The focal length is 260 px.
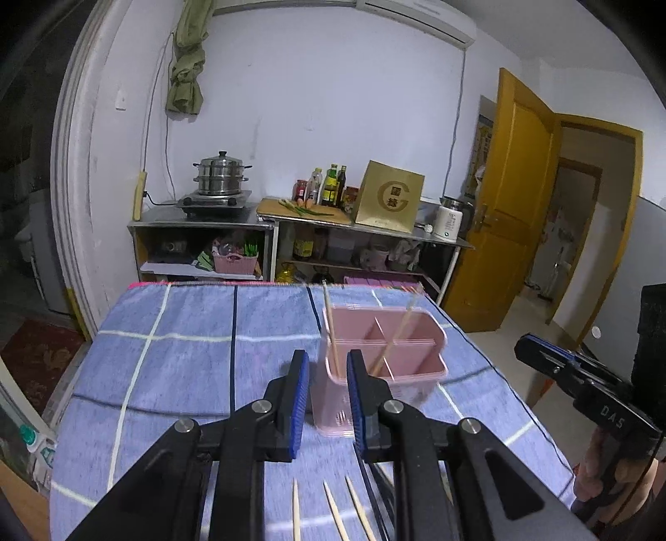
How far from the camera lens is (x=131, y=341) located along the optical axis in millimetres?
342

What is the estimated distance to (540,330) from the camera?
6.899 ft

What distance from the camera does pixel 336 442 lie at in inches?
11.19

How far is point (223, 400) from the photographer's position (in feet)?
1.00

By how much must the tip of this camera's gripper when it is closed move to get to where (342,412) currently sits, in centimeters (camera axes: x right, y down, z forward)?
(1.4, 10.7, 14.5)

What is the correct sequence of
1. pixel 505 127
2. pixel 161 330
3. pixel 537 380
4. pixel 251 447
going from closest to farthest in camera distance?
pixel 251 447
pixel 161 330
pixel 505 127
pixel 537 380

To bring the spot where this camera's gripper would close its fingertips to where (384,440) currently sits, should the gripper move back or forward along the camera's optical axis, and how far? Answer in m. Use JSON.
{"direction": "back", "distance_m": 0.064}

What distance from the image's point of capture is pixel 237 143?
1267 mm

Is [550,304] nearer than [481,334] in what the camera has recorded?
No

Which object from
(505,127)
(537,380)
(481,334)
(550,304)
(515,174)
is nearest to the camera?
(505,127)

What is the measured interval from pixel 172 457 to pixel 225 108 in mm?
1671

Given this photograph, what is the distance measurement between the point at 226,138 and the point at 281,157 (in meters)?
0.37

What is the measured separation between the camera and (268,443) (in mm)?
65

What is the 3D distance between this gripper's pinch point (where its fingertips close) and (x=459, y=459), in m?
0.09

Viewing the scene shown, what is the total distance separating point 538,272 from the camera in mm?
2804

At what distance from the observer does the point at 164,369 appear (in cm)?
31.9

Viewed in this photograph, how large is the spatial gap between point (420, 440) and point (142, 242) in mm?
1431

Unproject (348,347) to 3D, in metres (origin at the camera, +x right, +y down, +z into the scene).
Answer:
(0.020, 0.062, 0.282)

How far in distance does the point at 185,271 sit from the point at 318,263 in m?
0.78

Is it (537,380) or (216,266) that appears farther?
(537,380)

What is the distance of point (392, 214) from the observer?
1.19 m

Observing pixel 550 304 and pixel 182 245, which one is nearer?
pixel 182 245

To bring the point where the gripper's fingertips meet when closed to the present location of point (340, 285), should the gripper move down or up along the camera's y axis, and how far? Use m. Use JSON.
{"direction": "up", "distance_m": 0.049}

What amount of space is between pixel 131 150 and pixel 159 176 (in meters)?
0.35

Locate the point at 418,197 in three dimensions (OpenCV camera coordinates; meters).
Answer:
(0.434, -0.467, 1.153)

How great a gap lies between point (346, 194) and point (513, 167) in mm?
1127

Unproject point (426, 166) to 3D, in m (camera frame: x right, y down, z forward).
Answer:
(0.654, -0.847, 1.500)
